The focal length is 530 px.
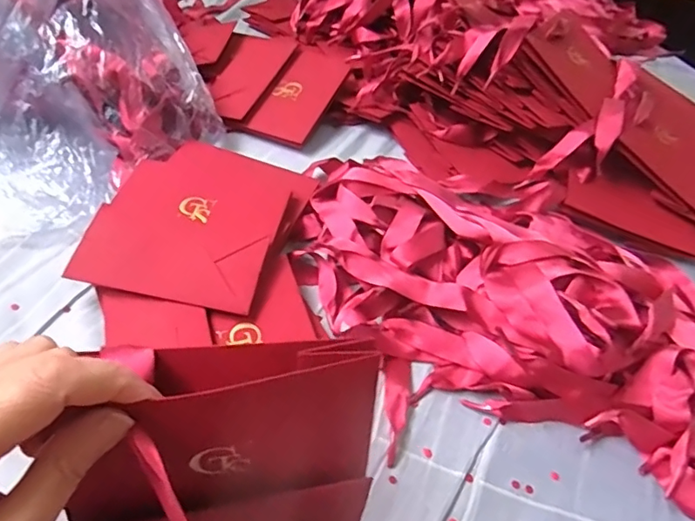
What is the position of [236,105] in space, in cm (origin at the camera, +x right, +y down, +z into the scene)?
(-12.1, -16.9, 57.2)

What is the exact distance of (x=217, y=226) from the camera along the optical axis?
0.417 metres

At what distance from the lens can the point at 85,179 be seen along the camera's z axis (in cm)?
44.8

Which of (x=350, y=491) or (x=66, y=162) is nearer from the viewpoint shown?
(x=350, y=491)

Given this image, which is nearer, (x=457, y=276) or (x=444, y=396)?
(x=444, y=396)

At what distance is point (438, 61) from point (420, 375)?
0.340 metres

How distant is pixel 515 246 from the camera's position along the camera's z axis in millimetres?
414

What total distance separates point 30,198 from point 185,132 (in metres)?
0.152

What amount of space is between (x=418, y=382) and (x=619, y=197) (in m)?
0.286

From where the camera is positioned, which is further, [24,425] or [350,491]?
[350,491]

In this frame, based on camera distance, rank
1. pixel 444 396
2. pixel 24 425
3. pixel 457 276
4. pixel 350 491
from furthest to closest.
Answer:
pixel 457 276 → pixel 444 396 → pixel 350 491 → pixel 24 425

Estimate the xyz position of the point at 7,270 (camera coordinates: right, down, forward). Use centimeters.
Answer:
(-26.7, 0.8, 40.3)

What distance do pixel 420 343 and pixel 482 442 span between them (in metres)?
0.078

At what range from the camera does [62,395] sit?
170mm

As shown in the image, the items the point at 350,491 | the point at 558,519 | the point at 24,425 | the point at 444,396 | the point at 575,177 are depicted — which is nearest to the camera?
the point at 24,425

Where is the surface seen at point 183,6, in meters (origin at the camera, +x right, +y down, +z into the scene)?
(-0.254, -0.393, 0.806)

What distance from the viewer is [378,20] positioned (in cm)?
68.4

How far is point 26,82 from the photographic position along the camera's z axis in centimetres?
45.3

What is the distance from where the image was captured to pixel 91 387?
17.7 cm

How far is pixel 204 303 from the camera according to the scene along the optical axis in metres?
0.374

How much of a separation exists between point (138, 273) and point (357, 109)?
12.67 inches

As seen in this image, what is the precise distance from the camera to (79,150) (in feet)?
1.488

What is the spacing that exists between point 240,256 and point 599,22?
0.756 metres
